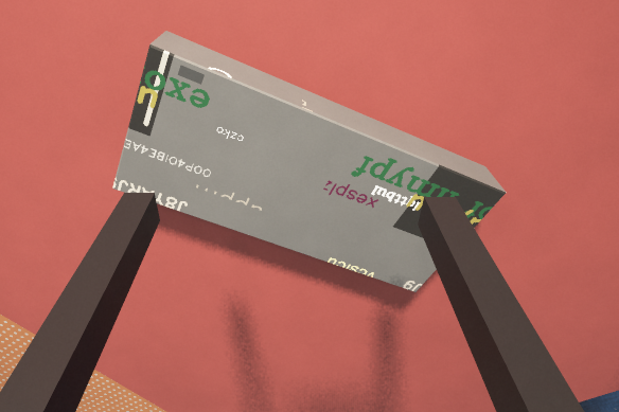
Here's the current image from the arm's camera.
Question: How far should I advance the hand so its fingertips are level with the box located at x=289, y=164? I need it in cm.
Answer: 5.5 cm

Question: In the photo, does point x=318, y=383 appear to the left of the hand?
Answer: No

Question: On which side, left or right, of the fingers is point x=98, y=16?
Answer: Left

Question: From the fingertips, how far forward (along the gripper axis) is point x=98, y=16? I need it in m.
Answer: 0.081 m

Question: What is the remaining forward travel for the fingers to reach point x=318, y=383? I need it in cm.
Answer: 8.0 cm

